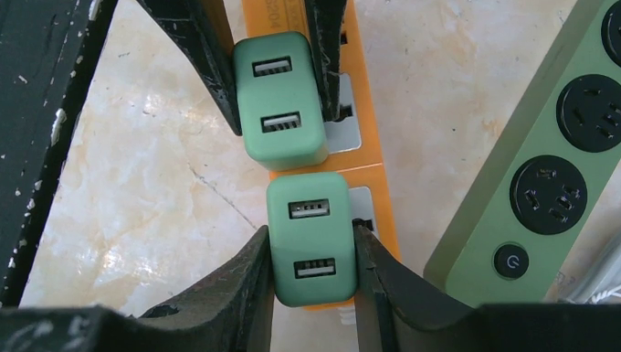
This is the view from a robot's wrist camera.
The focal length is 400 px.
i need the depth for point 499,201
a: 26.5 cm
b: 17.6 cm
b

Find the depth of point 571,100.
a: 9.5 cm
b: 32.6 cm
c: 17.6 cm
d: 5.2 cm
c

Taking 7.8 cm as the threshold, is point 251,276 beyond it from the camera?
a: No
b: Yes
b

